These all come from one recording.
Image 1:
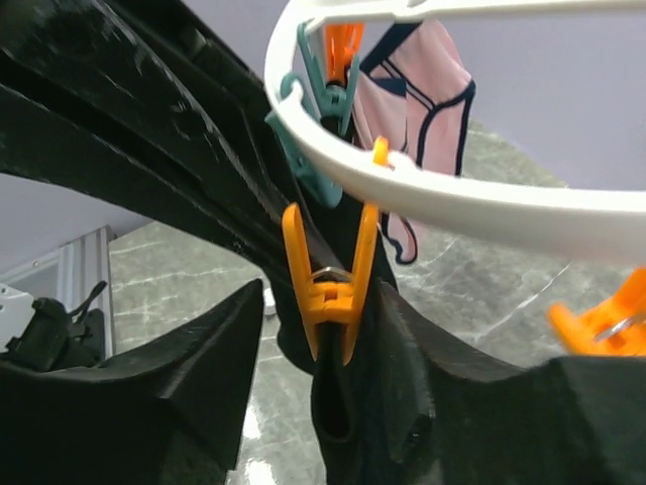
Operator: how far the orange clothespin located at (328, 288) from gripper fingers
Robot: About 2.2 centimeters
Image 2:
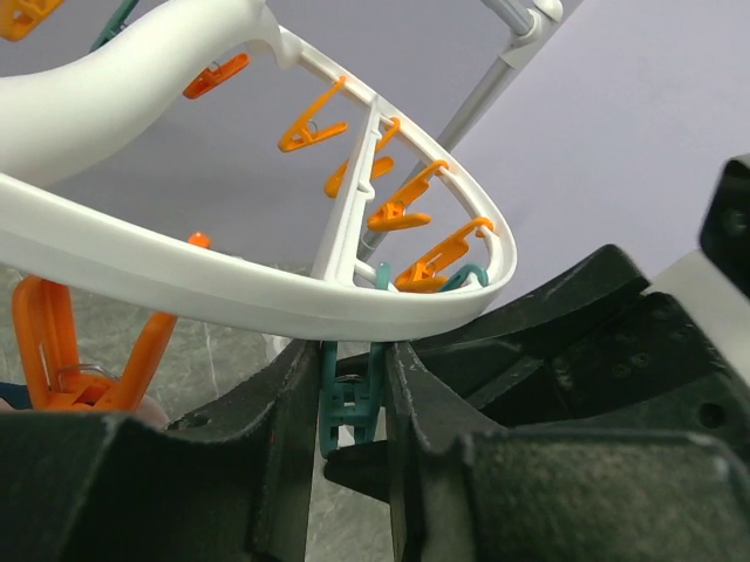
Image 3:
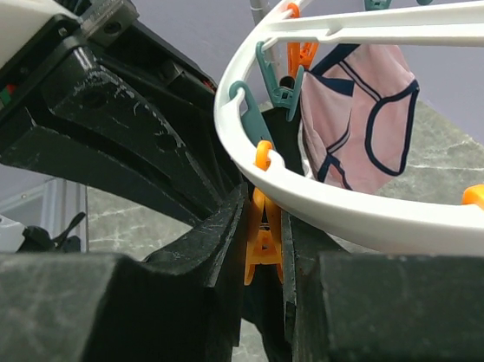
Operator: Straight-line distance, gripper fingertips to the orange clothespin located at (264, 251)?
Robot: About 2.5 centimeters
